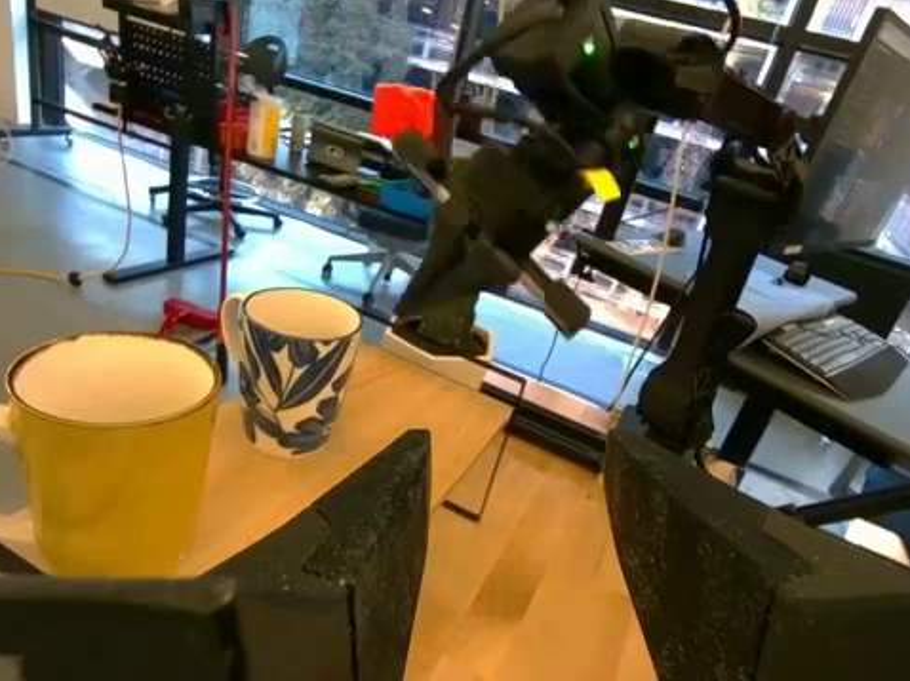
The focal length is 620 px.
Is the patterned mug at [290, 328] small enough across to fit a 150 millimeters opening? Return a boolean.

True

Compute the real length of the patterned mug at [290, 328].

Approximately 126 millimeters

farther from camera: the yellow mug at [107, 415] or the patterned mug at [290, 328]?

The patterned mug

